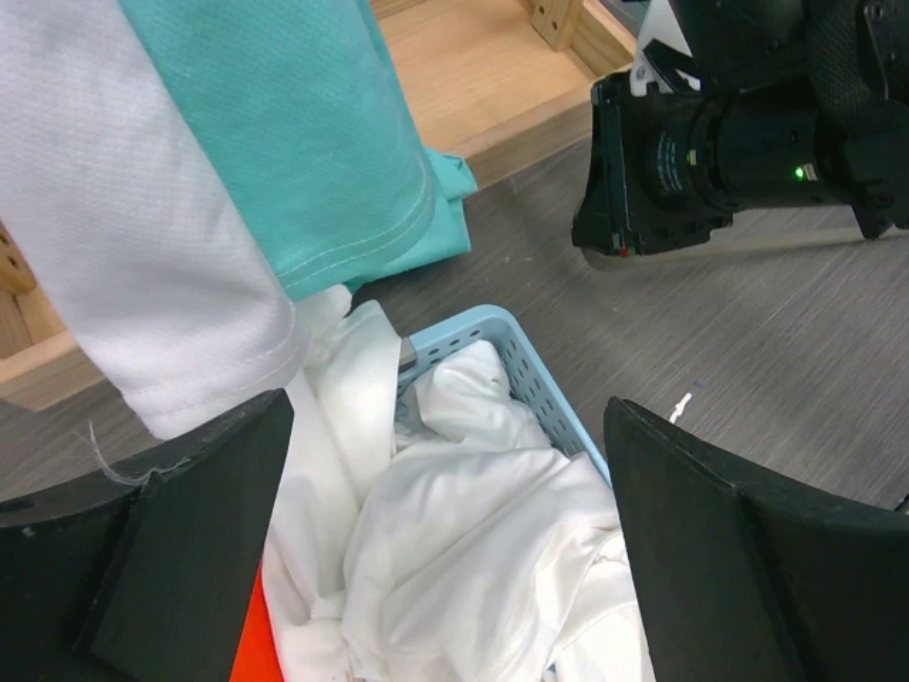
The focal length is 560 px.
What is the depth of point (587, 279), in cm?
45.9
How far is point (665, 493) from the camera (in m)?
0.11
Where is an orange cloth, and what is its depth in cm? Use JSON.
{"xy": [257, 659], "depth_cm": 25.5}
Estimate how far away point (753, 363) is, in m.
0.44
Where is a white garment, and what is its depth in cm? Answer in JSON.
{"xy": [128, 228], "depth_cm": 11.9}
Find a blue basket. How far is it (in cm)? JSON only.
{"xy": [490, 323], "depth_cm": 35.5}
